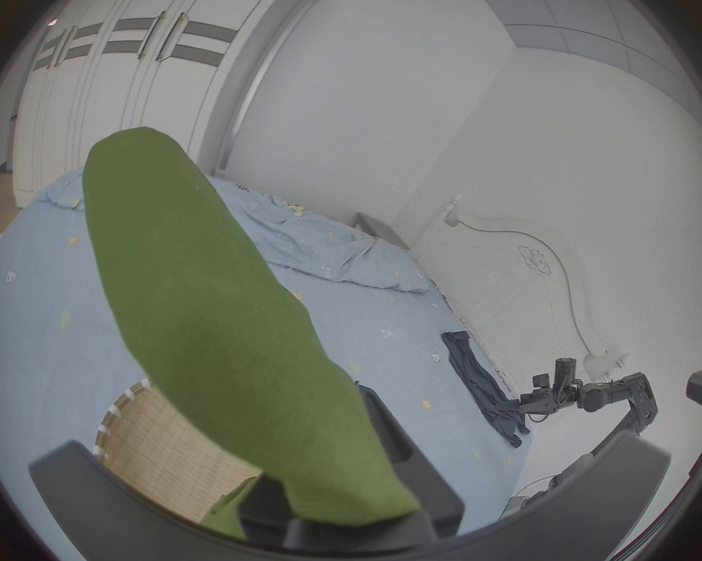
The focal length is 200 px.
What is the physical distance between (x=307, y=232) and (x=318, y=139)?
97.7cm

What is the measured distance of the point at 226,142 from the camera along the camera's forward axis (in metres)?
1.022

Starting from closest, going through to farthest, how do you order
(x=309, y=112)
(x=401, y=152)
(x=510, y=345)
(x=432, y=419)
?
(x=432, y=419) → (x=510, y=345) → (x=309, y=112) → (x=401, y=152)

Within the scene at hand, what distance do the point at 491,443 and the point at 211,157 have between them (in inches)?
73.32

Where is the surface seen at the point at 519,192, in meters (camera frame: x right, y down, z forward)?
(1.043, -0.544, 0.946)

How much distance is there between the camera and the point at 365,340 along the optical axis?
0.542 meters

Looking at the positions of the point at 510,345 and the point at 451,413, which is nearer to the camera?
the point at 451,413

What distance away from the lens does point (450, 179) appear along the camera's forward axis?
1.422m

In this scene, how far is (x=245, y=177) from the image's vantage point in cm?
124.7

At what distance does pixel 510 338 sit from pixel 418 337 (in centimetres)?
62.9

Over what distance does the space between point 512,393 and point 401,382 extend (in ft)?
2.708

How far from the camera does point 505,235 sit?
0.994 metres

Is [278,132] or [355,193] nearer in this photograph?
[278,132]

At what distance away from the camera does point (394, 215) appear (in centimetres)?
188.8

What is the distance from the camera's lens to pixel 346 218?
1742 mm

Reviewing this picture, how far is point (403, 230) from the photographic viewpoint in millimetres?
1786

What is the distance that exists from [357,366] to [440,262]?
3.704 ft

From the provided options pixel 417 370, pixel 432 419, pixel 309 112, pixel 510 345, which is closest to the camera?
pixel 432 419

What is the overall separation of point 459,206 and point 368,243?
0.860 meters

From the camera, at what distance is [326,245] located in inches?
29.08

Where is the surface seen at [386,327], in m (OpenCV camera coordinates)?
(0.118, 0.154, 0.649)

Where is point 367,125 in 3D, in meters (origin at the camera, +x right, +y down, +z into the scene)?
(0.128, -1.157, 1.260)
